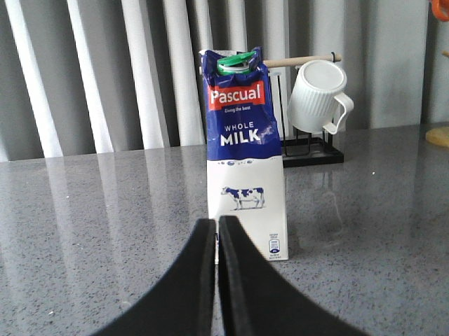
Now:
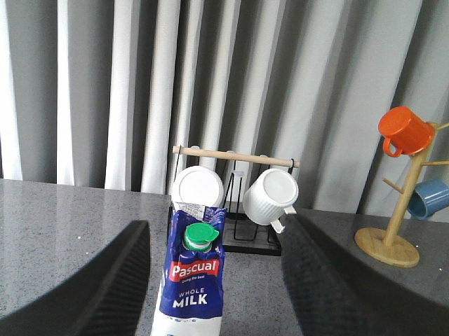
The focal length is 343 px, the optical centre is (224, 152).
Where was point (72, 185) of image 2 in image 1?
[112, 152]
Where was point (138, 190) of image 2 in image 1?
[178, 145]
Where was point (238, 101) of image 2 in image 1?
[259, 24]
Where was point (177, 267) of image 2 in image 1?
[214, 92]
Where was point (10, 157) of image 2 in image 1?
[47, 134]
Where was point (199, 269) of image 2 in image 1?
[242, 98]
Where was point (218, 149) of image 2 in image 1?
hidden
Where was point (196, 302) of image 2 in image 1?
[248, 140]
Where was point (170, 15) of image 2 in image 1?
out of view
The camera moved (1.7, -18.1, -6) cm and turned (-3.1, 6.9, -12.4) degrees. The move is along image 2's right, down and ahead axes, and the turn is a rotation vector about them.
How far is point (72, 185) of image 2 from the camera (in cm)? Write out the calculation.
Match in image 1: (112, 152)
Lens distortion: small
Corrected for the turn = (112, 152) rotated by (3.1, -6.9, 12.4) degrees = (69, 103)
Shift in y = 103 - 185 = -82 px
Pixels from centre = 103 - 152 = -49 px
Depth = (focal length · move down - pixels from centre · move ahead) / shift = (343 · (-18.1) - (-49) · (-6)) / (-82) = (-6208.3 - 294) / (-82) = -6502.3 / (-82) = 79.3 cm
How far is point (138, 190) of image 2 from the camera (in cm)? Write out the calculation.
Match in image 1: (178, 145)
Lens distortion: small
Corrected for the turn = (178, 145) rotated by (3.1, -6.9, 12.4) degrees = (140, 112)
Shift in y = 112 - 190 = -78 px
Pixels from centre = 112 - 152 = -40 px
Depth = (focal length · move down - pixels from centre · move ahead) / shift = (343 · (-18.1) - (-40) · (-6)) / (-78) = (-6208.3 - 240) / (-78) = -6448.3 / (-78) = 82.7 cm
